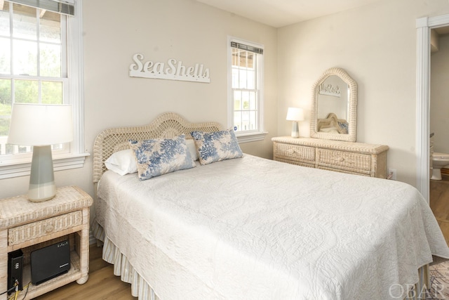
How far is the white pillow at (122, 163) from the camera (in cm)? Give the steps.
Edges: (104, 162), (136, 162)
Physical span ≈ 28.8 cm
Span in the image = 136 − 104 = 32 px
Focal length ≈ 280 px
Depth = focal length × physical span / span in the image = 280 × 28.8 / 32 = 252.0 cm
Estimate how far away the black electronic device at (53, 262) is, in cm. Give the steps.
Edges: (30, 269), (70, 255)
Physical span ≈ 30.1 cm
Span in the image = √((70 − 30)² + (269 − 255)²) = 42 px
Depth = focal length × physical span / span in the image = 280 × 30.1 / 42 = 200.7 cm
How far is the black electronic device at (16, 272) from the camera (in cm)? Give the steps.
Edges: (20, 249), (20, 290)
Physical span ≈ 27.2 cm
Span in the image = 290 − 249 = 41 px
Depth = focal length × physical span / span in the image = 280 × 27.2 / 41 = 185.8 cm
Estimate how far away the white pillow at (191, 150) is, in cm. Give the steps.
Edges: (188, 139), (196, 161)
Physical span ≈ 24.9 cm
Span in the image = √((196 − 188)² + (161 − 139)²) = 23 px
Depth = focal length × physical span / span in the image = 280 × 24.9 / 23 = 303.1 cm
